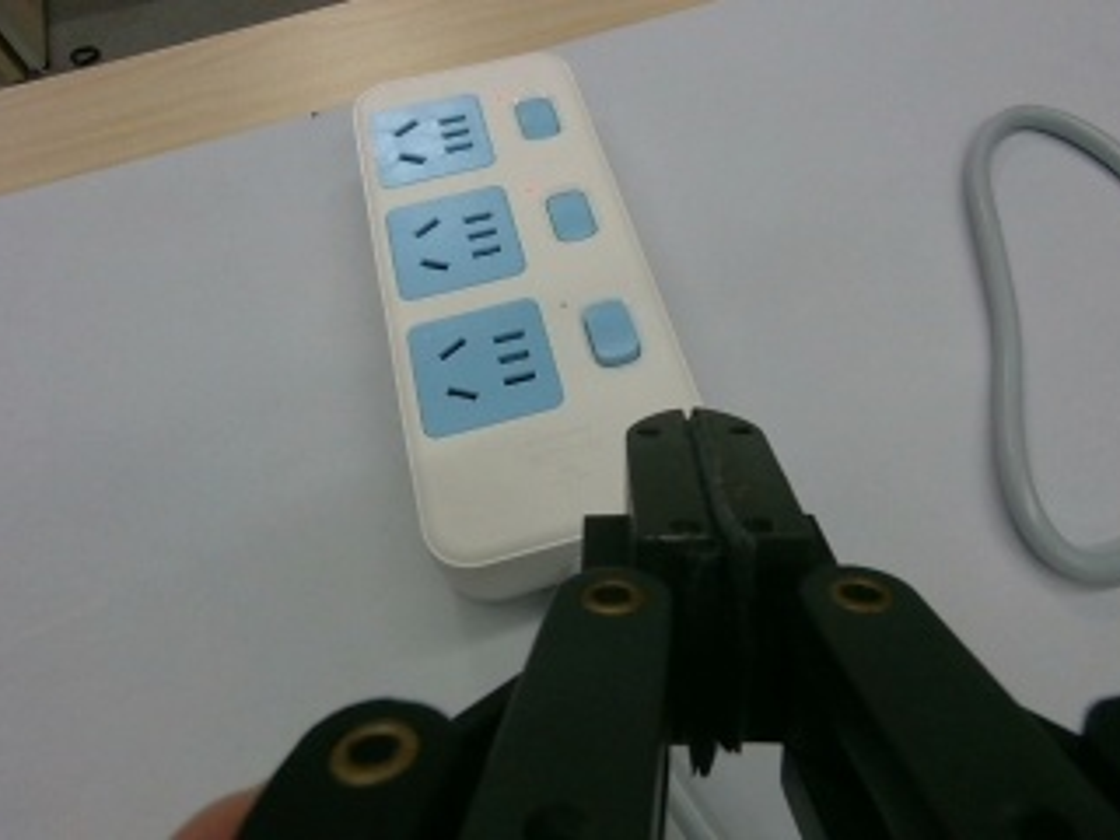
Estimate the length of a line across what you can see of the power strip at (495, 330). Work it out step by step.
Actual span ≈ 6.8 cm
Edge pixels: (393, 351), (658, 298)
Apparent span = √((658 − 393)² + (351 − 298)²) = 270 px
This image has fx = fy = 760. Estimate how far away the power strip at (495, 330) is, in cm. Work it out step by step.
Depth = focal length × actual span / apparent span = 760 × 6.8 / 270 = 19.1 cm
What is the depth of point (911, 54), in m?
0.284
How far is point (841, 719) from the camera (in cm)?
6.3
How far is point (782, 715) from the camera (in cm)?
7.9
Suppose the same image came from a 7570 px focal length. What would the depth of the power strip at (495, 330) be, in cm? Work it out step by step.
Depth = focal length × actual span / apparent span = 7570 × 6.8 / 270 = 190.7 cm
